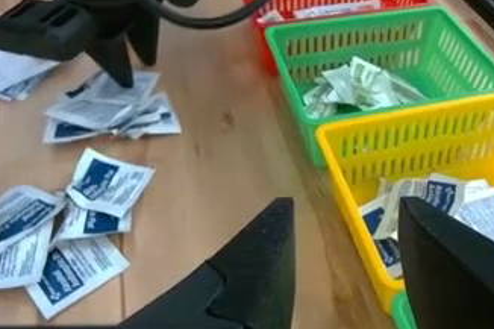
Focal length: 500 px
What horizontal direction, left or right, takes the green bin @ <412, 41> to the yellow bin @ <493, 137> in this picture?
A) left
B) right
B) right
Which way, up or down in the image, would the yellow bin @ <493, 137> have to slide to end up at the green bin @ <412, 41>?
A) up
B) down
A) up
Would the fingertips stop short of the green bin @ <412, 41> with the gripper advancing 160 millimeters?
A) Yes
B) No
A) Yes
